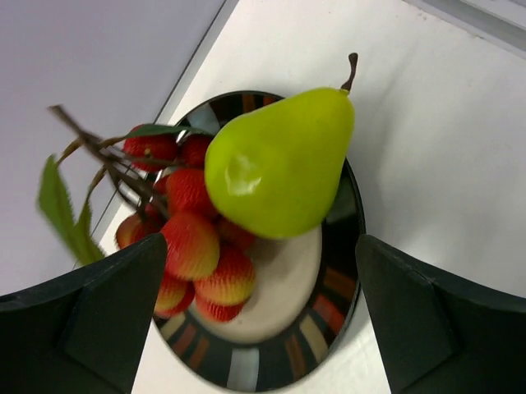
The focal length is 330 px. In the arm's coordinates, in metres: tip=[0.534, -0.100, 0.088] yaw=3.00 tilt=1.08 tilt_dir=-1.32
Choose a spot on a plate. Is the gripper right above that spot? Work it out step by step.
Plate: at (337, 289)
Going straight down, the gripper lands at: (308, 238)
Error right in the picture: about 0.007 m
Error up in the picture: about -0.031 m
Picture right, in the arm's axes = (cos(yaw), sin(yaw)) = (cos(3.00), sin(3.00)) = (-0.990, 0.141)
Picture up, in the arm's axes = (-sin(yaw), cos(yaw)) = (-0.141, -0.990)
Move = error right * picture right + error up * picture up = 0.007 * (-0.990, 0.141) + (-0.031) * (-0.141, -0.990) = (-0.003, 0.032) m
Target = tip + move = (0.534, -0.100) + (-0.003, 0.032) = (0.531, -0.068) m
Length of the move = sqrt((-0.003)^2 + 0.032^2) = 0.032 m
Lined up (within 0.02 m)? 0.032 >= 0.02, so no
